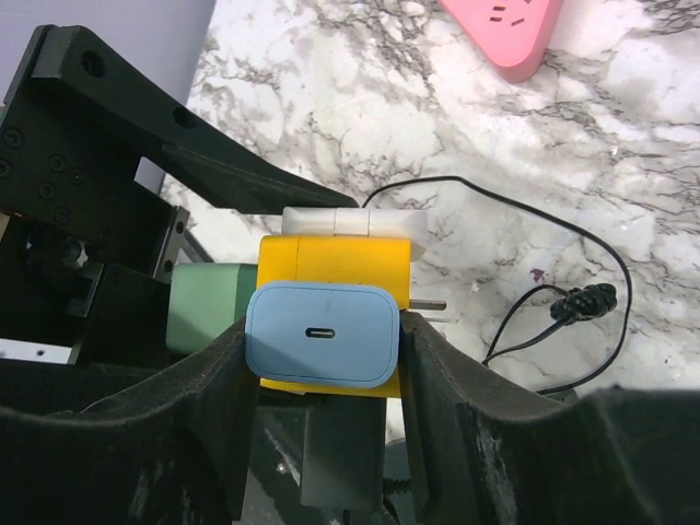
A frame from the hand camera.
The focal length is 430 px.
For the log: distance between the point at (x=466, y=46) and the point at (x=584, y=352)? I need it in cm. 23.2 centimeters
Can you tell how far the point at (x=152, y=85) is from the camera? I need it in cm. 14.9 centimeters
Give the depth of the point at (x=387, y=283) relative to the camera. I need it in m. 0.158 meters
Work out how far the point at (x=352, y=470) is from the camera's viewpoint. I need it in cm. 17.2 centimeters
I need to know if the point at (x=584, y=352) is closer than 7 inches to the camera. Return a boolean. false
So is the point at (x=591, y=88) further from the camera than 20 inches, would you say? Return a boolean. false
